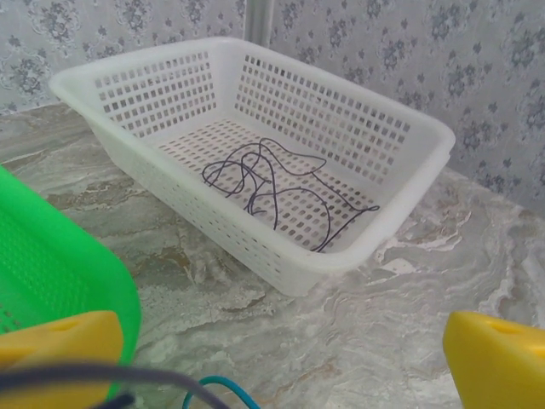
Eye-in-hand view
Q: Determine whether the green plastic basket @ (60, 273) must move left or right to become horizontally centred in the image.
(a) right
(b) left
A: a
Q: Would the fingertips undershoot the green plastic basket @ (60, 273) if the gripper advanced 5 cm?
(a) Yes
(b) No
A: a
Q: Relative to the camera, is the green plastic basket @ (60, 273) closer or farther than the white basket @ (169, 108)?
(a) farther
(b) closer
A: b
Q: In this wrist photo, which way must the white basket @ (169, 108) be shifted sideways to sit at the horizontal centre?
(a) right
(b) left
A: a
